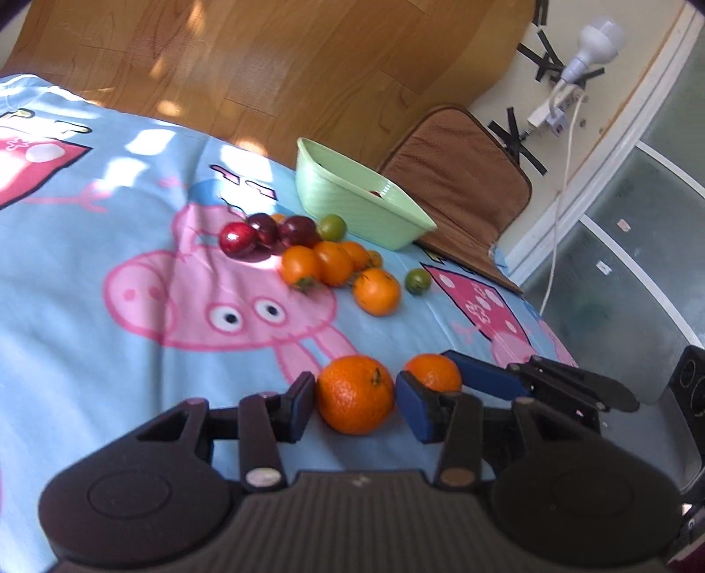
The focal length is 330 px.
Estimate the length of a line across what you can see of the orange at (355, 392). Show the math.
Physical size ≈ 3.7 cm
Opposite edges: (355, 355), (355, 434)
Size in the image = 434 − 355 = 79 px
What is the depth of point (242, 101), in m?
0.389
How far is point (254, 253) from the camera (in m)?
0.229
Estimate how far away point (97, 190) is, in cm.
16.9
